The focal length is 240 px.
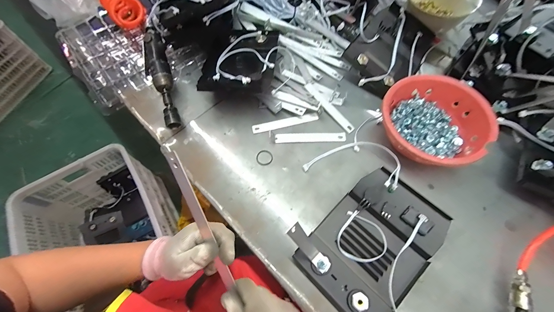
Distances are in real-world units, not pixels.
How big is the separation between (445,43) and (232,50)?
0.505 m

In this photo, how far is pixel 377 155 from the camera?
44.5cm

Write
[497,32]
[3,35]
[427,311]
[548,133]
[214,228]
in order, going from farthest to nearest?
[3,35]
[497,32]
[548,133]
[427,311]
[214,228]

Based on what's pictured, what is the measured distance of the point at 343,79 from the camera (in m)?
0.548

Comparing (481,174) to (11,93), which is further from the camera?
(11,93)

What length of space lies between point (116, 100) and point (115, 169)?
2.351 feet

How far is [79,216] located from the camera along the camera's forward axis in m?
1.183

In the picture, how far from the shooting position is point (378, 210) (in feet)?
1.279

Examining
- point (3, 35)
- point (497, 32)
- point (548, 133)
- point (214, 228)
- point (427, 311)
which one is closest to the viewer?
point (214, 228)

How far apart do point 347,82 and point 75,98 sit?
1.955 meters

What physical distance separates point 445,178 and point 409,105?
15.0cm

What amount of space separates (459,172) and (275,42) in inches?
18.02

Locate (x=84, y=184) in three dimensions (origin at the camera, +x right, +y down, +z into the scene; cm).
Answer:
(-86.0, 12.5, 107.4)

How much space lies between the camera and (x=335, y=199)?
42.0cm

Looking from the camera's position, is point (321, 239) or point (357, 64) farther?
point (357, 64)

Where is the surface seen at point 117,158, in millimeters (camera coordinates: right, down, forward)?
(-725, 13, 1092)

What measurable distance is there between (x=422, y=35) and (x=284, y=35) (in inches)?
12.28

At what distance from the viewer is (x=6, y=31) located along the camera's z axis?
165.5 centimetres

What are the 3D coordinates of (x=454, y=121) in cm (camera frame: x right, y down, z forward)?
(34.3, -6.7, 46.3)

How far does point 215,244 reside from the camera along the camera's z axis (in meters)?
0.280

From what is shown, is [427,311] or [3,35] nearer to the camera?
[427,311]

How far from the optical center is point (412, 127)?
1.487 feet

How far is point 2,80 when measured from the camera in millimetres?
1682
